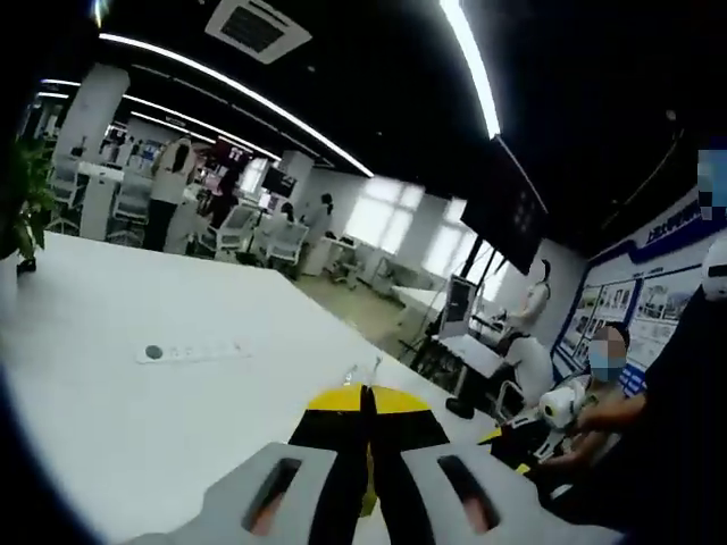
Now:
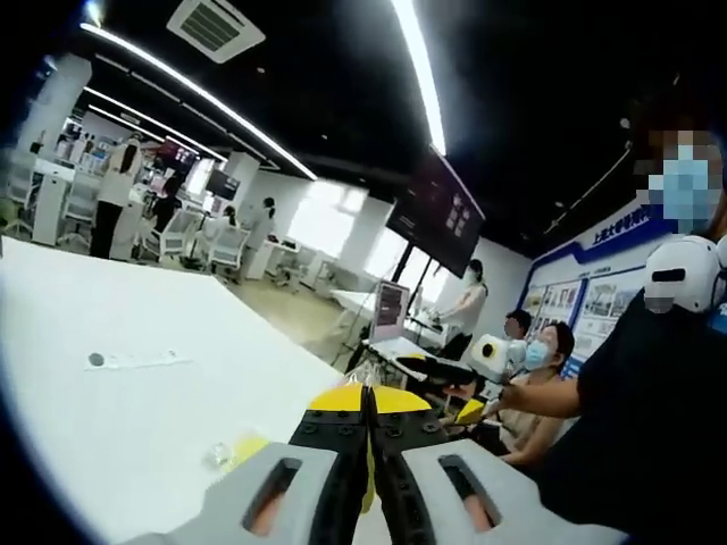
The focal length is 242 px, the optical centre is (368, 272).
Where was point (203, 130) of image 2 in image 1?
[254, 130]
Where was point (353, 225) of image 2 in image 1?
[411, 222]
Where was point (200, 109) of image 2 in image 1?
[249, 110]
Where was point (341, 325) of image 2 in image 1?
[399, 322]
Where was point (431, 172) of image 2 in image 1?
[497, 166]
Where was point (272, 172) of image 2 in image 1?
[326, 169]
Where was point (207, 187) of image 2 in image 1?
[263, 185]
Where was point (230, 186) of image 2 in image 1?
[286, 183]
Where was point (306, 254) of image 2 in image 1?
[364, 251]
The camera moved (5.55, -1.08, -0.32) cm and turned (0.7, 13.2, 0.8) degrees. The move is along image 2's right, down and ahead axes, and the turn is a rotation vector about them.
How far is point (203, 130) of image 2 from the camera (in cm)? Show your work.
Match in image 1: (254, 130)
Lens distortion: too large to triangulate
Estimated depth ~ 425.0 cm
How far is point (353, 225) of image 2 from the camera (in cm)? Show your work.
Match in image 1: (411, 222)
Lens distortion: small
Without the rotation = (411, 222) rotated by (-0.7, -13.2, -0.8) degrees = (354, 226)
Shift in x = 354 - 353 = 1 px, too small to triangulate
Estimated depth ~ 532.2 cm
